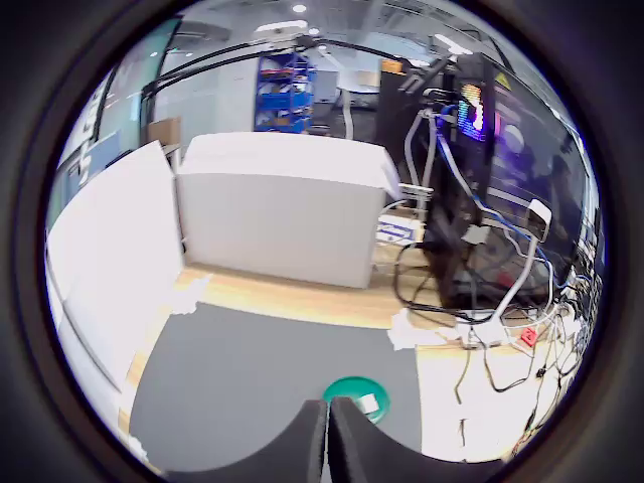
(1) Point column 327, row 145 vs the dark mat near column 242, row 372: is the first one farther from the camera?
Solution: yes
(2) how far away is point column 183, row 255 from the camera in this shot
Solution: around 0.533 m
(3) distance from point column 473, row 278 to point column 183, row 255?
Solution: around 0.568 m
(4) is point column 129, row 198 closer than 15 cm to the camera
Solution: no
